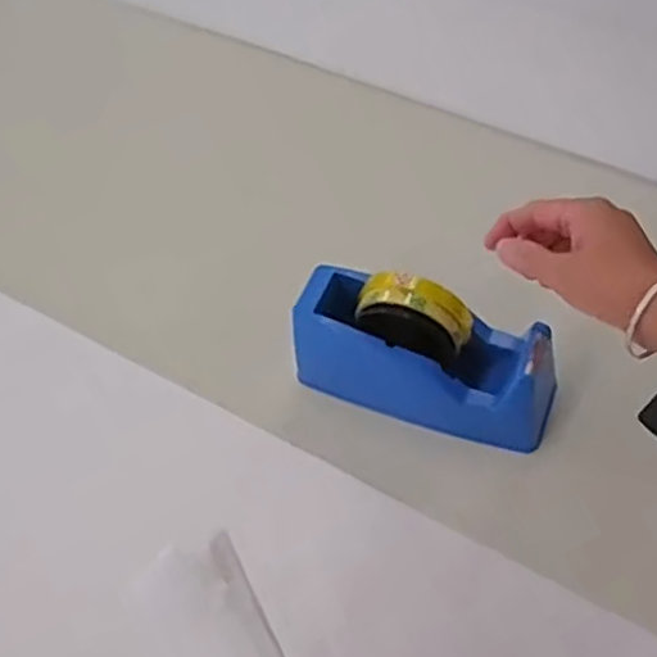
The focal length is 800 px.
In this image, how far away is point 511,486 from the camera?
63.6cm

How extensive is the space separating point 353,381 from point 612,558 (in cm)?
24.0

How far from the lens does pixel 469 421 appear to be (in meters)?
0.592

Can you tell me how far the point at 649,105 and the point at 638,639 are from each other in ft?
1.828

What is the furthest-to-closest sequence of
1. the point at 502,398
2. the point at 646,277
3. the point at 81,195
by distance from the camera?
the point at 81,195 → the point at 502,398 → the point at 646,277

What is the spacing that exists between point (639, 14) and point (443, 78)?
0.247 meters

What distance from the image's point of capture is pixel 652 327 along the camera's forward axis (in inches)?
16.62

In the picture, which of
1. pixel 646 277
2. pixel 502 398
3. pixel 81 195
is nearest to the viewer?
pixel 646 277

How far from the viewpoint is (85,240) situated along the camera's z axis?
0.842 metres

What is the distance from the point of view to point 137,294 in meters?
0.851

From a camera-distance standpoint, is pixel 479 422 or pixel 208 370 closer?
pixel 479 422

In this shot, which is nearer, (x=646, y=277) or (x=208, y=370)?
(x=646, y=277)

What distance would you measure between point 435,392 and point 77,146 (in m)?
0.501

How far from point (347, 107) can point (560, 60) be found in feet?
0.849

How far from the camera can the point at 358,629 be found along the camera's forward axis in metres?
0.561

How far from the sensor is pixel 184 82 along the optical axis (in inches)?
35.14

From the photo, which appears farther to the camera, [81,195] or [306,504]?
[81,195]

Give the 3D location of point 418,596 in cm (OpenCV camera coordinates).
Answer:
(6.6, 18.4, 56.3)

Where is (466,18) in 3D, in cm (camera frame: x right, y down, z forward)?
(17.6, -39.3, 96.6)

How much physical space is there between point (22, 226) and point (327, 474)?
0.423 meters

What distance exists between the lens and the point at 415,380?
0.588m

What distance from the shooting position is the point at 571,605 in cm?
53.7

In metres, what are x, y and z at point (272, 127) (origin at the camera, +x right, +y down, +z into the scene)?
(-0.056, -0.224, 0.884)
